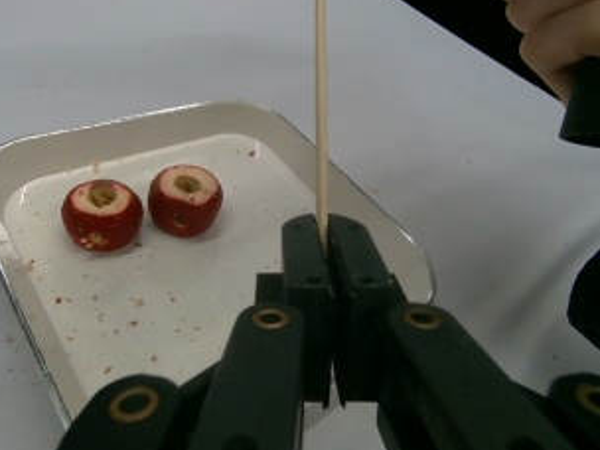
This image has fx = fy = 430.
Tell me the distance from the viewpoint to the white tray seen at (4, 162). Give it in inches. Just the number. 6.4
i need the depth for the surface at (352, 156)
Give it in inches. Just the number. 10.3
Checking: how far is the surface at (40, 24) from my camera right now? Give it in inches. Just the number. 10.4
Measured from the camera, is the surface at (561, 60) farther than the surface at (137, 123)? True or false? false
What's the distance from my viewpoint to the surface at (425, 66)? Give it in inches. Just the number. 15.7
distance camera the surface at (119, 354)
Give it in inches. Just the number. 5.5
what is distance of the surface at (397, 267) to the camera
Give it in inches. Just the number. 7.8
